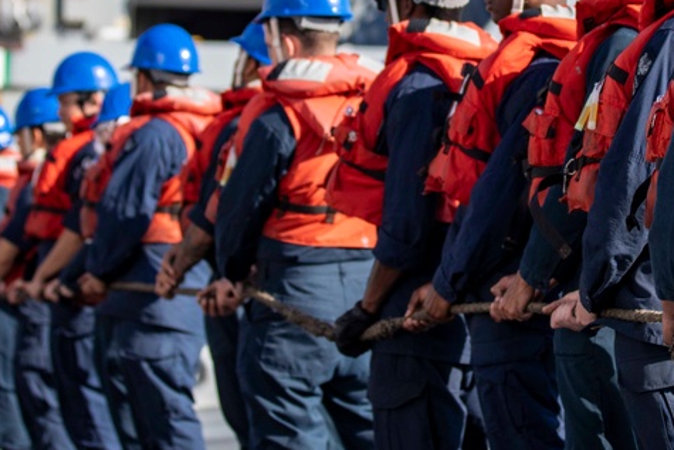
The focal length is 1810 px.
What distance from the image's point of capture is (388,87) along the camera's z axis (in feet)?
19.2

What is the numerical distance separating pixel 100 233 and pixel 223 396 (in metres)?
0.97

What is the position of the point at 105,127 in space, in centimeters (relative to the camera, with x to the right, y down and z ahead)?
(-122, -52, 963)

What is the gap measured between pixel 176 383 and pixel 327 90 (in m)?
1.85

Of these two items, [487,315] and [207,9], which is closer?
[487,315]

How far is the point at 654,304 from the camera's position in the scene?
4482 millimetres

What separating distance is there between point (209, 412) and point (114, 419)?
5.57 m

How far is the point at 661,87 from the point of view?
14.1ft

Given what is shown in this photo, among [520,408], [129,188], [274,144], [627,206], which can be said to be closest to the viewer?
[627,206]

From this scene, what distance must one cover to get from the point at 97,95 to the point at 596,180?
614 cm

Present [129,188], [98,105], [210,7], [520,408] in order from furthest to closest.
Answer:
[210,7] > [98,105] > [129,188] > [520,408]

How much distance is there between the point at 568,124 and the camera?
4.84 m

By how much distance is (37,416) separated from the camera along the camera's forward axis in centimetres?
951

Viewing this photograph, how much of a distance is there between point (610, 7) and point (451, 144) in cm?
83

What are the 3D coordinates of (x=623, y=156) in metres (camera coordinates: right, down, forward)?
(0.68, -0.16, 4.29)

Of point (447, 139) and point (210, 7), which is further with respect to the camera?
point (210, 7)

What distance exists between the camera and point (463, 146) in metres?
5.37

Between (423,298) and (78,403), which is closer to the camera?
(423,298)

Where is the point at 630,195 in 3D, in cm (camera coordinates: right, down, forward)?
(70, -7, 428)

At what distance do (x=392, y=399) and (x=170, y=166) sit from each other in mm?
2821

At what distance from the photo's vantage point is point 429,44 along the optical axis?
19.3 feet

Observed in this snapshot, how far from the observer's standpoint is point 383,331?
5630mm

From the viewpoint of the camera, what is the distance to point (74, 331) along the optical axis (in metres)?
9.06
